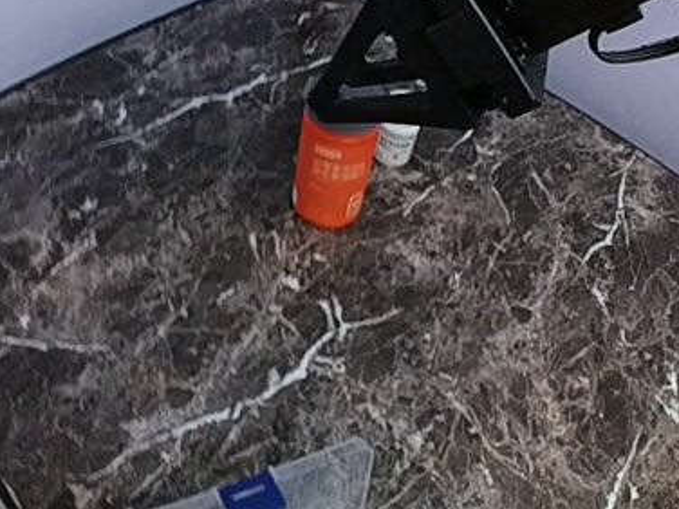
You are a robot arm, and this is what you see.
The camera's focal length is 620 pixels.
What distance separates the spot at pixel <439, 461> from the camera? In metres, please.
0.361 m
What distance separates the spot at pixel <179, 493> from the camera? In metres, please.
0.324 m
What distance separates the spot at pixel <253, 67> from the camera? In metres, please.
0.577 m
What distance separates the spot at pixel <33, 407> from the camera? In metres, please.
0.335 m
What distance separates the spot at pixel <446, 174> from the camera? In metres, please.
0.525 m
